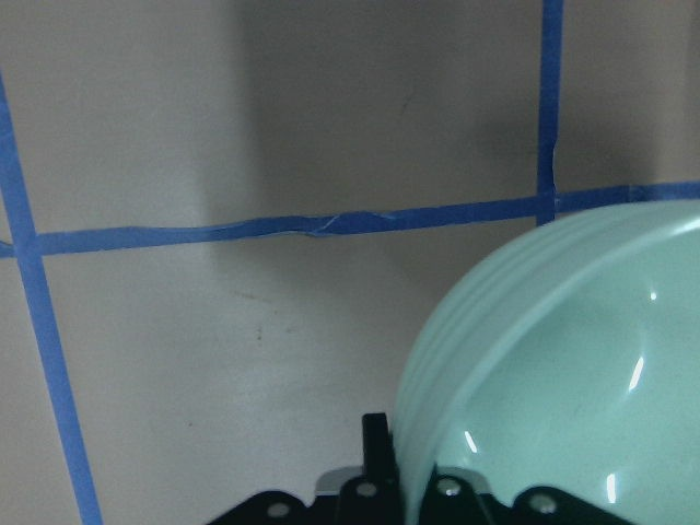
is there a green bowl here
Yes or no? yes
